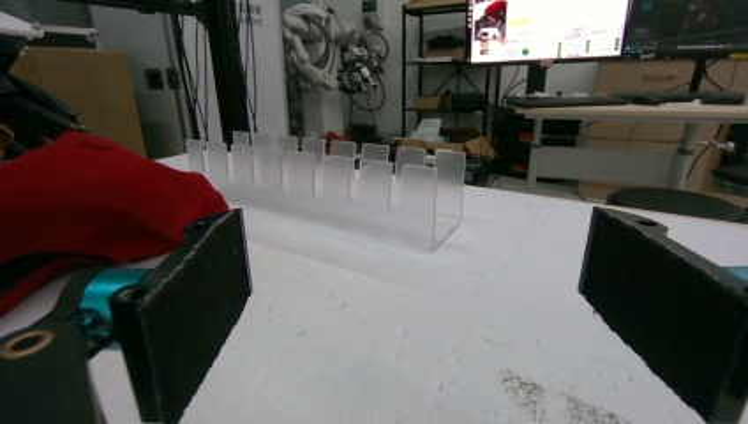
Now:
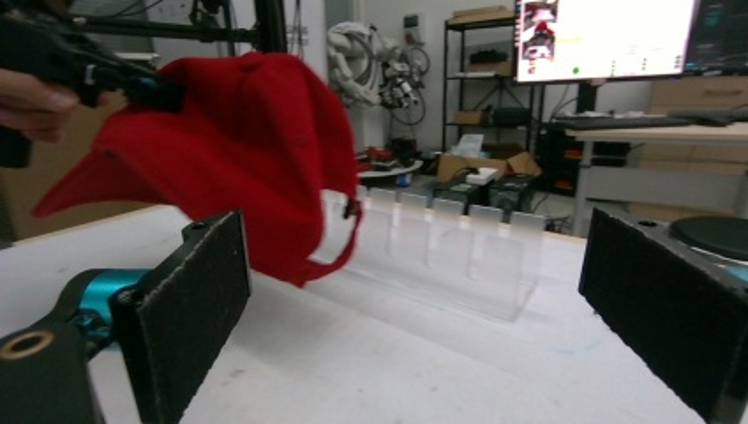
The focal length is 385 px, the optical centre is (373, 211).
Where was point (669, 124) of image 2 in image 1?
[609, 103]
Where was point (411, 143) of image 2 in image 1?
[372, 129]
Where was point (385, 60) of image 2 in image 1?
[344, 45]
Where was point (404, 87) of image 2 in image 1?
[363, 71]
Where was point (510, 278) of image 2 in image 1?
[427, 206]
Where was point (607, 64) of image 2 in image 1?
[554, 46]
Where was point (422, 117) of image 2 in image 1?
[382, 103]
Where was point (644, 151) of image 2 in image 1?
[590, 132]
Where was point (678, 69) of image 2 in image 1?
[617, 52]
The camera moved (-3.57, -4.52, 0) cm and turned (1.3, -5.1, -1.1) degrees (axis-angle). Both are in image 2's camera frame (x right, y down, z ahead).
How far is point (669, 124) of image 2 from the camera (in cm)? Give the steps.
Match in image 1: (609, 103)
Lens distortion: small
Without the rotation = (609, 103) rotated by (-1.3, 5.1, 1.1) degrees = (659, 111)
Shift in y = 111 - 124 = -13 px
Pixels from centre = 111 - 211 = -100 px
Depth = (focal length * move down - pixels from centre * move ahead) / shift = (385 * (-4.52) - (-100) * 0) / (-13) = (-1740.2 - 0) / (-13) = -1740.2 / (-13) = 133.9 cm
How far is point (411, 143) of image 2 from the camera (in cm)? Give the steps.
Match in image 1: (372, 129)
Lens distortion: small
Without the rotation = (372, 129) rotated by (-1.3, 5.1, 1.1) degrees = (408, 138)
Shift in y = 138 - 143 = -5 px, too small to triangulate
Estimated depth ≈ 344.8 cm
